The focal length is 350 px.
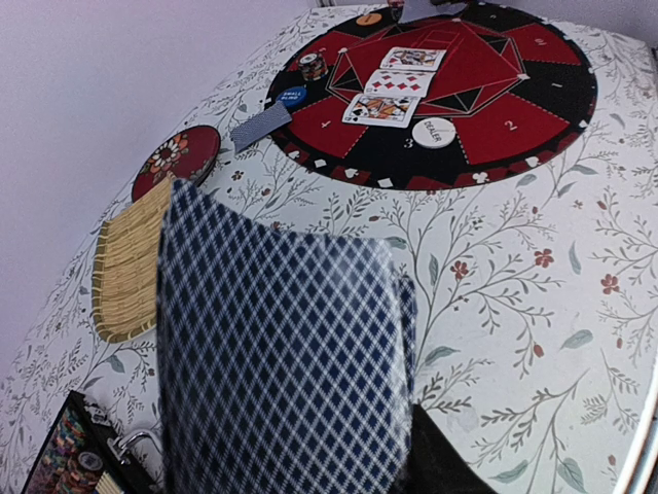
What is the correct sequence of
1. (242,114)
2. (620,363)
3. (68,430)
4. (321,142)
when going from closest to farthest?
(620,363)
(68,430)
(321,142)
(242,114)

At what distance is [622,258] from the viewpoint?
0.221 metres

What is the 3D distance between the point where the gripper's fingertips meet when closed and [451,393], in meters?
0.166

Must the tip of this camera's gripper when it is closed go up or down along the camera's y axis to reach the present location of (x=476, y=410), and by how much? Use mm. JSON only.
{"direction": "down", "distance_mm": 65}

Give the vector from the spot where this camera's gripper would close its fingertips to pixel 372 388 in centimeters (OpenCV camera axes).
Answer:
(1.0, -2.1, -2.4)

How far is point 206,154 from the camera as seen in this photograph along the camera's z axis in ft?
1.493

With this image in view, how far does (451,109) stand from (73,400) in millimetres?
527

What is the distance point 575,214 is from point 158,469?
1.444 ft

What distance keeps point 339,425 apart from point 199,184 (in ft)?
1.397

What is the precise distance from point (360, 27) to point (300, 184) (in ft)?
1.231

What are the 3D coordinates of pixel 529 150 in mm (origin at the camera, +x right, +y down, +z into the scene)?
(205, -92, 304)

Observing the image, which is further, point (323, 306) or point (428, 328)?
point (428, 328)

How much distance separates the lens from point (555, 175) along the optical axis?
0.282 m

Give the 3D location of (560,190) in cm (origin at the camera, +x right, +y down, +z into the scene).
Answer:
(21.7, -4.8, 27.3)

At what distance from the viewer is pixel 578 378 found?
0.193 metres

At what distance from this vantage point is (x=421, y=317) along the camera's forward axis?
26.0cm

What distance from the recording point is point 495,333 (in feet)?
0.767

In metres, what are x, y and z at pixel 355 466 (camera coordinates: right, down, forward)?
(0.006, 0.046, 0.062)

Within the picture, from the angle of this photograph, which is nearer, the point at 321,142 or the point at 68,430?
the point at 68,430

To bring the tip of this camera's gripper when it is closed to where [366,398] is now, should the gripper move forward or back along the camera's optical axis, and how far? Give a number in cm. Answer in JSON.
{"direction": "back", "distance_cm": 2.5}

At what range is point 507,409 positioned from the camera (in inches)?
7.98

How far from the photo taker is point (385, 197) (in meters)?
0.332

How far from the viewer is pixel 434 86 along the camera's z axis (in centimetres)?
39.6

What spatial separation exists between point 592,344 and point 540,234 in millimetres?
103

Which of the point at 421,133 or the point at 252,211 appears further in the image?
the point at 252,211

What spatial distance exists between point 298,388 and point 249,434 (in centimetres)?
1.3

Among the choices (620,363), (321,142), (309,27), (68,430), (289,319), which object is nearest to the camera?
(289,319)
